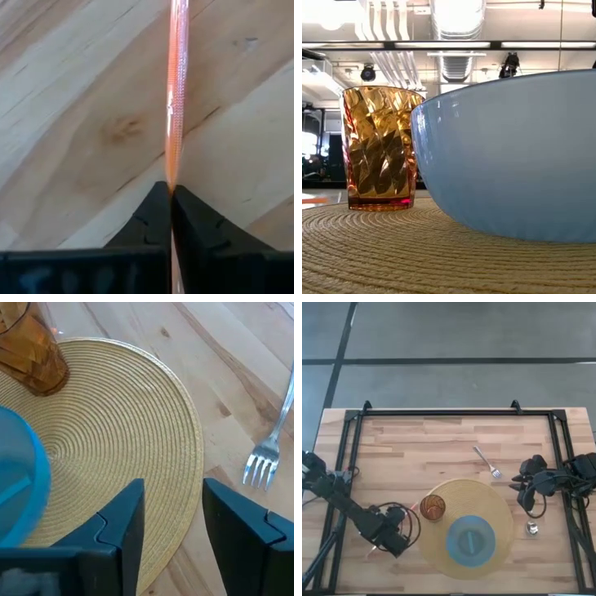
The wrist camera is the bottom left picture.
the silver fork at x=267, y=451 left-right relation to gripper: right
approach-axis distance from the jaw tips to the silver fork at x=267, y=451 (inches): 6.4
